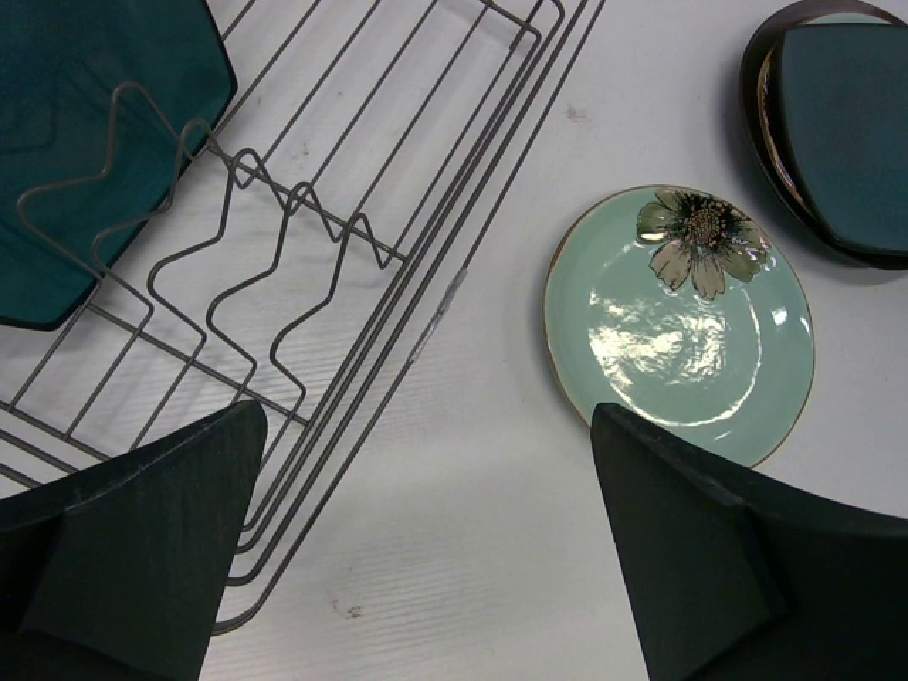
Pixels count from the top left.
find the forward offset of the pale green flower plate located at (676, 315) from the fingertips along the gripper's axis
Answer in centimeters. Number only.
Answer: 17.5
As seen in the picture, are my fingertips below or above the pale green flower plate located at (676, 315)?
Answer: below
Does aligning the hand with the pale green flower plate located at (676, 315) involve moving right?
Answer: yes
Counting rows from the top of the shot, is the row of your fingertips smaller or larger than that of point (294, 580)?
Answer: smaller
